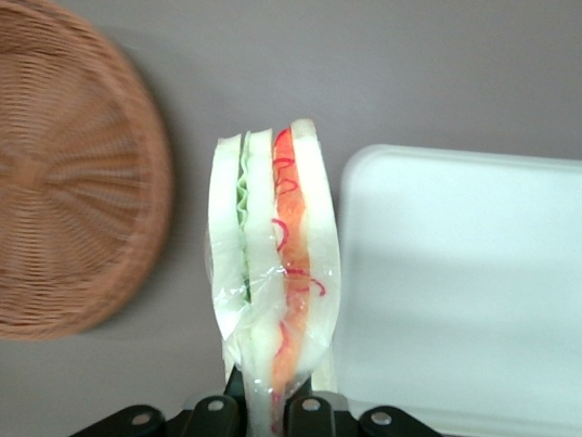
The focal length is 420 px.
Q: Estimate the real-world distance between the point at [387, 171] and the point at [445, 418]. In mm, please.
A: I'd say 246 millimeters.
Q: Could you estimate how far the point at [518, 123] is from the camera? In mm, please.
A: Close to 361 millimeters.
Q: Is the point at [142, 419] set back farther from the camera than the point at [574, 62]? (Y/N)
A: N.
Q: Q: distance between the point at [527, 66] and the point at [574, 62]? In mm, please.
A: Approximately 39 millimeters.
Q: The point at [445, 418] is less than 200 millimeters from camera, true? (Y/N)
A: N.
